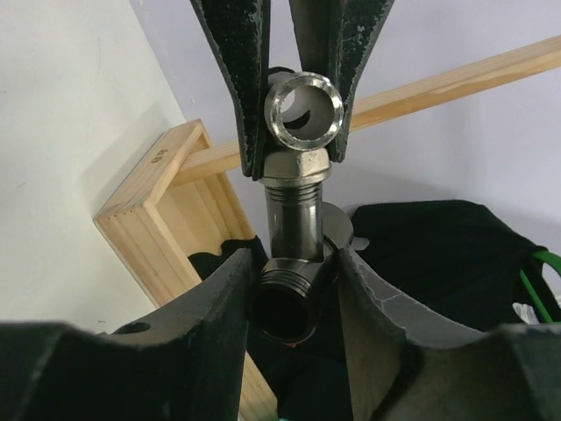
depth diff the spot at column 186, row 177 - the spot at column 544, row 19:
-12 cm
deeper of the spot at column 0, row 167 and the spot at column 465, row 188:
the spot at column 465, row 188
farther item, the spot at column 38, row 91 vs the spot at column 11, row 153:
the spot at column 38, row 91
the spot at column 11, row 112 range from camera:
29 cm
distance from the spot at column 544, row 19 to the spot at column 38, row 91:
66 cm
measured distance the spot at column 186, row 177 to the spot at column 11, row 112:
17 cm
